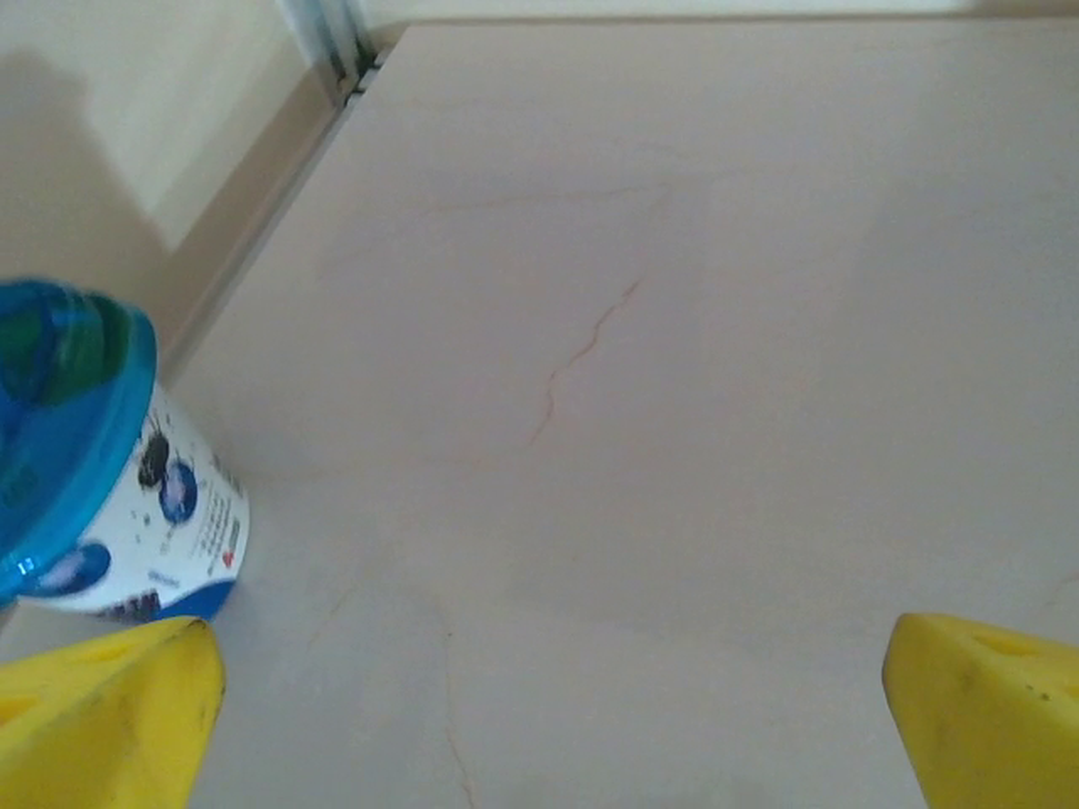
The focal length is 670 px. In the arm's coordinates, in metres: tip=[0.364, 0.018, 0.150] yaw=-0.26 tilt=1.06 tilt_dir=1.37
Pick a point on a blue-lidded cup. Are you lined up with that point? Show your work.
Blue-lidded cup: at (85, 489)
Going straight down, the gripper lands at: (603, 765)
Error right in the picture ≈ -0.122 m
Error up in the picture ≈ 0.053 m
Picture right, in the arm's axes = (cos(yaw), sin(yaw)) = (cos(-0.26), sin(-0.26)) = (0.966, -0.257)
Picture up, in the arm's axes = (-sin(yaw), cos(yaw)) = (0.257, 0.966)
Move = error right · picture right + error up · picture up = -0.122 · (0.966, -0.257) + 0.053 · (0.257, 0.966) = (-0.104, 0.083) m
Goal = tip + move = (0.364, 0.018) + (-0.104, 0.083) = (0.260, 0.101) m
Distance to move = √((-0.104)² + 0.083²) = 0.133 m
Lined up (within 0.02 m)? 0.133 ≥ 0.02, so no
